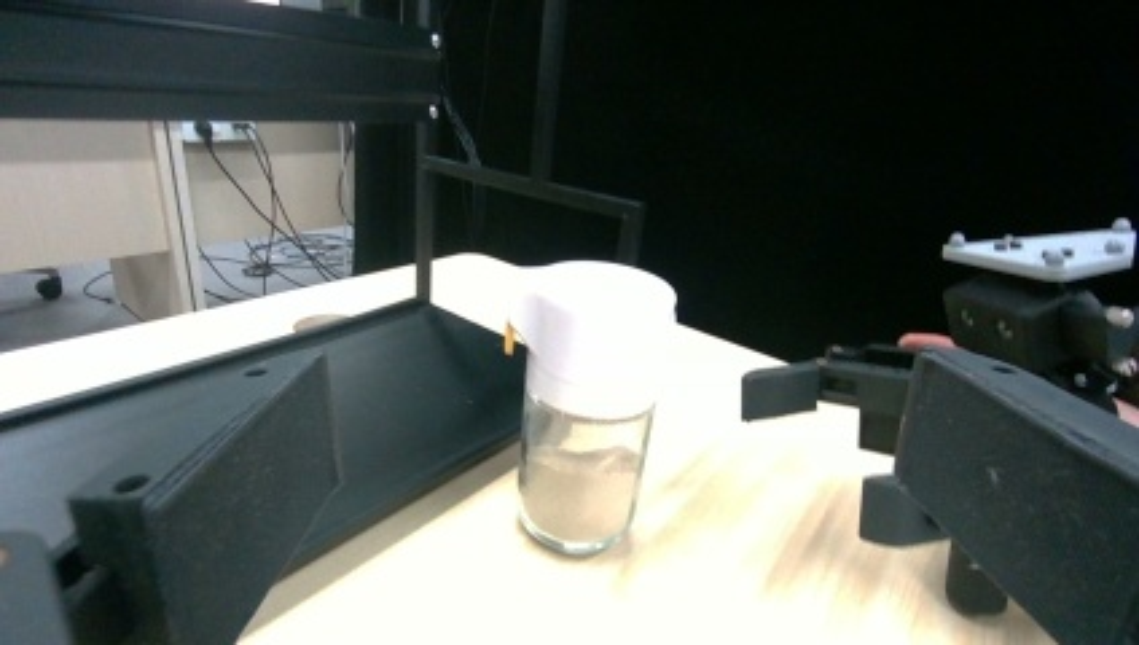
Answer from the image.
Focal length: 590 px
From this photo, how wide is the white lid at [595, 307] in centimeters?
6.3 centimeters
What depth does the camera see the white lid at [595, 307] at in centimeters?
21.9 centimeters
